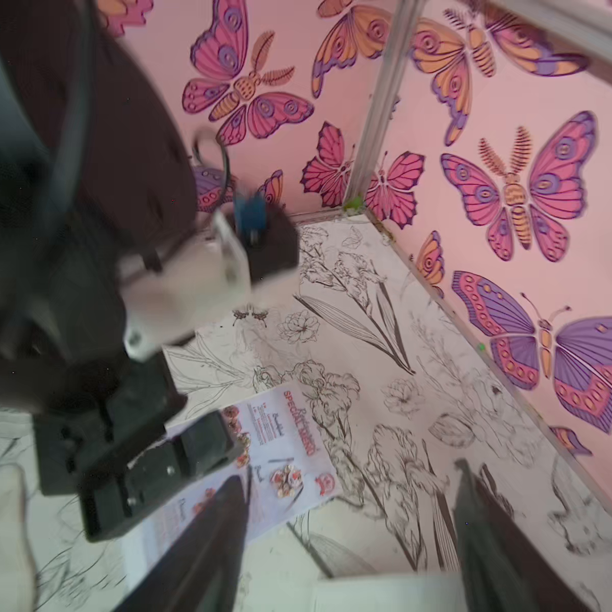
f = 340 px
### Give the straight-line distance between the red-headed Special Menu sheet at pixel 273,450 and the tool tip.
approximately 13.2 inches

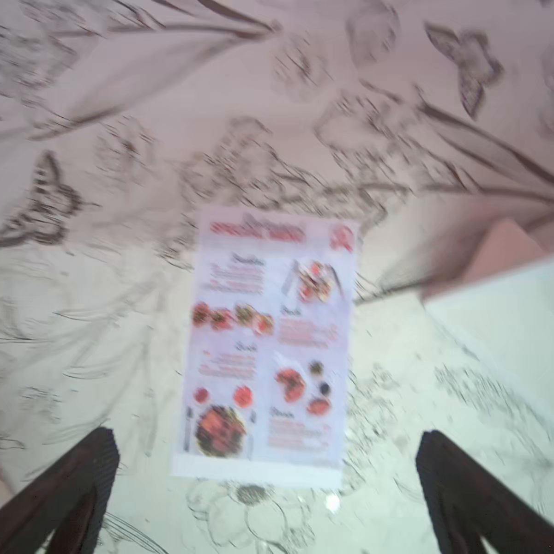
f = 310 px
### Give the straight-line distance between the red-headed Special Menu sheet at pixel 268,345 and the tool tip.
approximately 6.5 inches

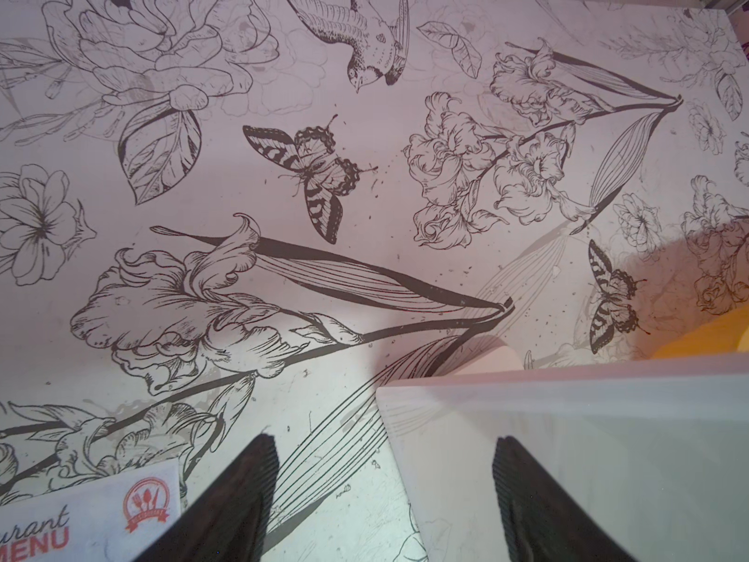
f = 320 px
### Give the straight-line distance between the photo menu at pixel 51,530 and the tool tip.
approximately 7.3 inches

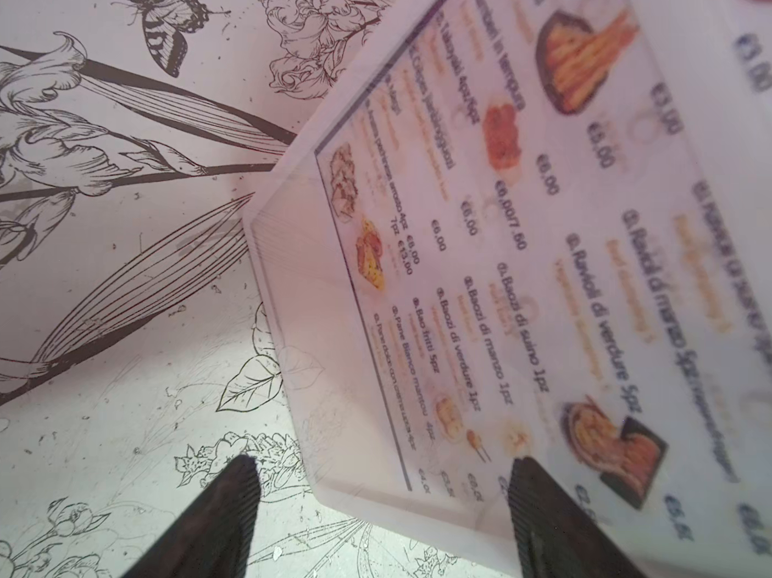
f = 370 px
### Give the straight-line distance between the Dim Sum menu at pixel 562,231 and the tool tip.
approximately 2.8 inches

